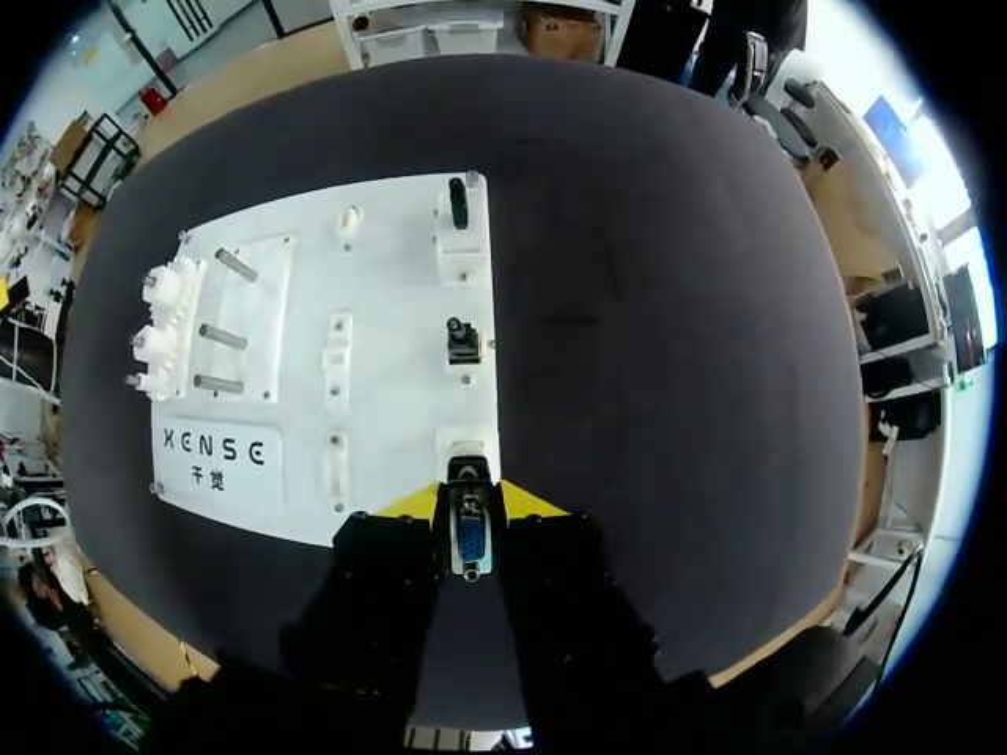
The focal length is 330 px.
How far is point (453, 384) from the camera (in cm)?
18.8
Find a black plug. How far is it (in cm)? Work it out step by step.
Pixel: (463, 338)
Edges: (464, 323), (464, 364)
Size in pixels = 364 - 323 = 41 px
Physical size: about 2.1 cm
Distance from the camera = focal length * physical size / size in pixels = 330 * 2.1 / 41 = 16.9 cm
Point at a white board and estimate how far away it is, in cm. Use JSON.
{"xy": [395, 285], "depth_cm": 19.8}
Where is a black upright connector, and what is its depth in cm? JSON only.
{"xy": [460, 200], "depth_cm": 16.0}
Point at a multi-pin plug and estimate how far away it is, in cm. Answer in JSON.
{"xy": [469, 534], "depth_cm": 11.3}
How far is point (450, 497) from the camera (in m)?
0.121
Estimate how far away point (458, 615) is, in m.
0.173
